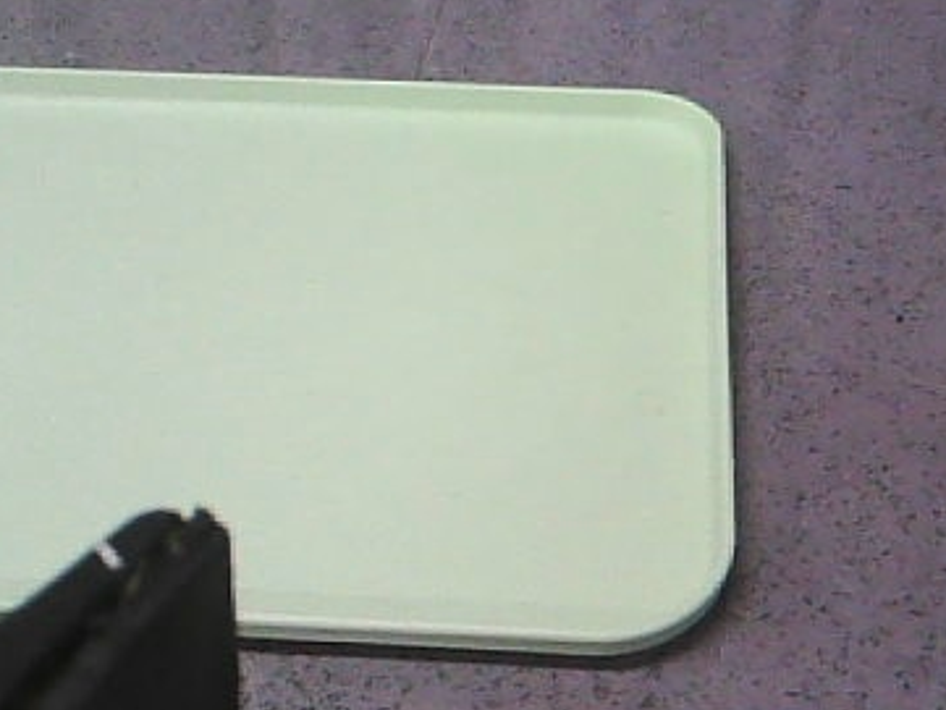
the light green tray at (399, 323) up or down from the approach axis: down
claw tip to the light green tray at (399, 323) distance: 12 inches
